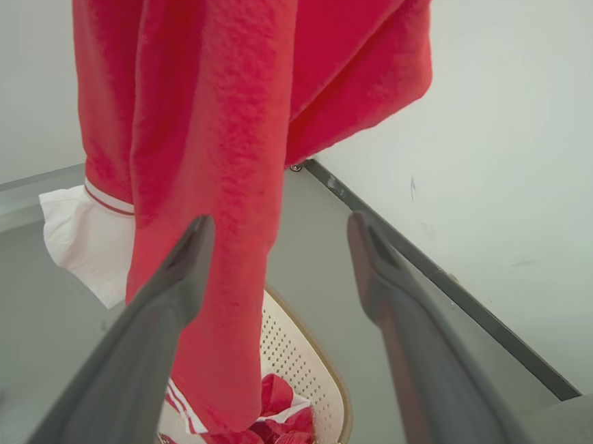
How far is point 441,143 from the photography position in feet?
2.346

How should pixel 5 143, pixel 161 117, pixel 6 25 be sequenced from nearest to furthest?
1. pixel 161 117
2. pixel 6 25
3. pixel 5 143

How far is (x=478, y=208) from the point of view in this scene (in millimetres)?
711

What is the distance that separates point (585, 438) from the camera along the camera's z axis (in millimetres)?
377

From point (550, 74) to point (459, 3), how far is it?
0.647 feet

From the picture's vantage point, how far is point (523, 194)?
650mm

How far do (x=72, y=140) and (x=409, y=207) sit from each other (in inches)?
31.18

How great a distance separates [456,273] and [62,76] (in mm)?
935

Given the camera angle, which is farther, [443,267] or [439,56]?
[443,267]

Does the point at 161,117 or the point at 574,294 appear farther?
the point at 574,294

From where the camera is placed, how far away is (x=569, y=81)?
55.3 centimetres

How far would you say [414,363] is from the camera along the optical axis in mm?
67

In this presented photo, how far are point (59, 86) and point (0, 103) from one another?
0.111m

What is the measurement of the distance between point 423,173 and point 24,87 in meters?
0.832

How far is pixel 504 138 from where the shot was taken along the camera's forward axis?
0.640m

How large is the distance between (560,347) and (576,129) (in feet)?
1.369

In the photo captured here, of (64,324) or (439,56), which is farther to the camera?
(439,56)

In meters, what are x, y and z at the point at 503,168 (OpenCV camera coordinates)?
(0.380, -0.099, 0.658)

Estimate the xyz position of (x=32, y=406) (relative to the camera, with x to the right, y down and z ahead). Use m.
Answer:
(-0.395, 0.279, 0.468)

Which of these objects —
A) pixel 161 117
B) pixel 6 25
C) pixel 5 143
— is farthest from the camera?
pixel 5 143

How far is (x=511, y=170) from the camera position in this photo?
0.649 metres

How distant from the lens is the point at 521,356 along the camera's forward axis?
748 mm

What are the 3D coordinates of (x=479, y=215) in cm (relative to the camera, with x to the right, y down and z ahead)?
(36.6, -1.4, 71.5)
